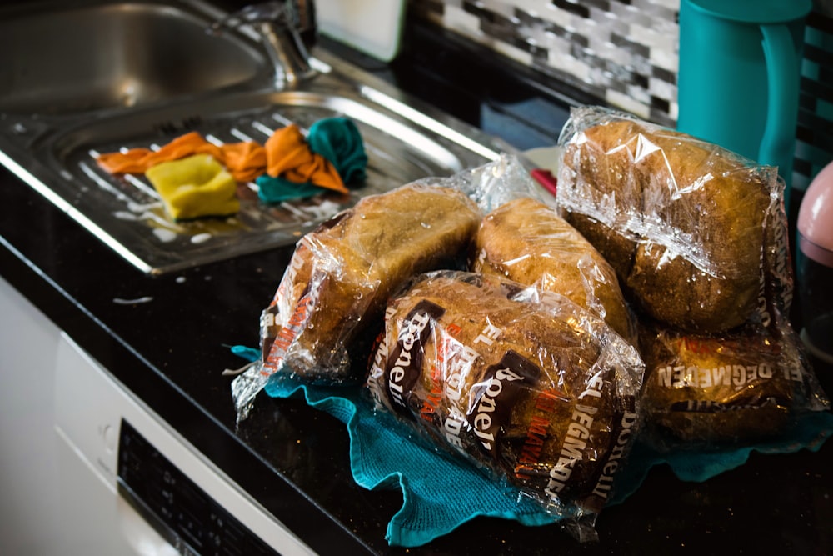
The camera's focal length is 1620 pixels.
### In this image, is the bread in plastic wrap at pixel (512, 383) narrower than 34 centimetres? Return a boolean.
True

### how far the yellow sponge at pixel (195, 187) from the orange cloth at pixel (240, 158)
Tell me briefly.
About 12 centimetres.

### Checking: how far is the teal cloth in sink at pixel (340, 147) from the teal cloth napkin at pixel (411, 470)? Tell me briefly.
Estimated: 62 centimetres.

